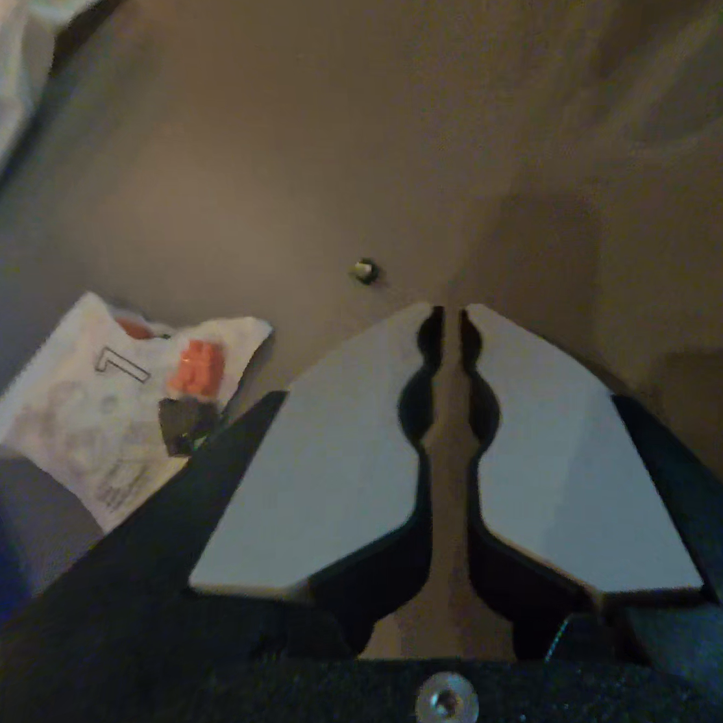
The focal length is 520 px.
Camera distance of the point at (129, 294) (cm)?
Close to 27.4 cm.
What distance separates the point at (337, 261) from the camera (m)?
Depth: 0.216 m.
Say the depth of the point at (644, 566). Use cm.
Approximately 6.1 cm.
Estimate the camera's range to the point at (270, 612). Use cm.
That's 6.5 cm.
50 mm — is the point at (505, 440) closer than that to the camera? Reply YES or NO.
NO
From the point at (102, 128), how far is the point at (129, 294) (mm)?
~128 mm
